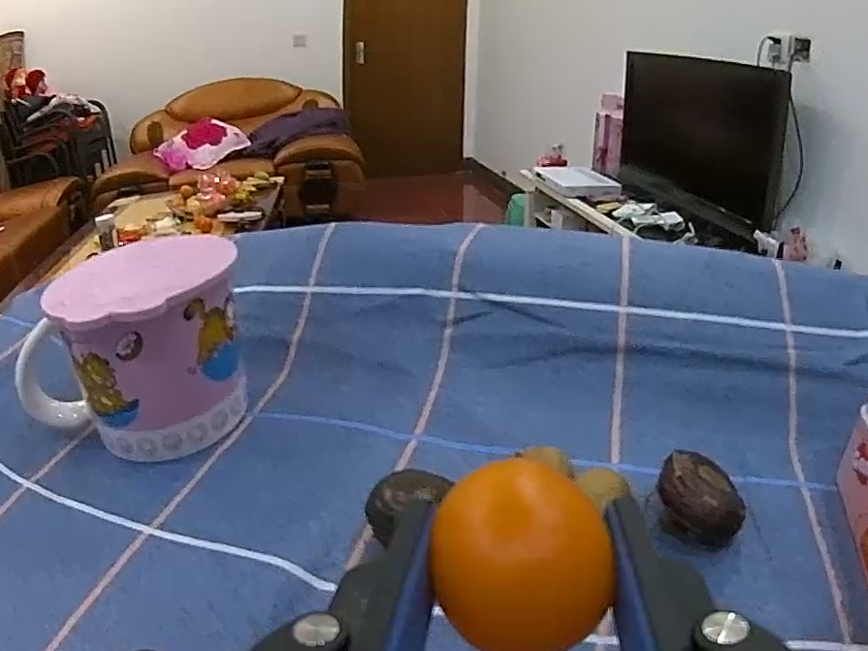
If you set aside whichever of the orange at pixel (519, 542) and the pink mug is farther from the camera, is the pink mug what remains? Answer: no
If a printer prints this photo starting from its bottom edge, which of the pink mug or the orange at pixel (519, 542) gets printed first? Answer: the orange
Suppose the right side of the image were blacked out. Would the pink mug be hidden? Answer: no
Which way could the orange at pixel (519, 542) slide in the image and risk hitting the pink mug, left or right? Answer: left
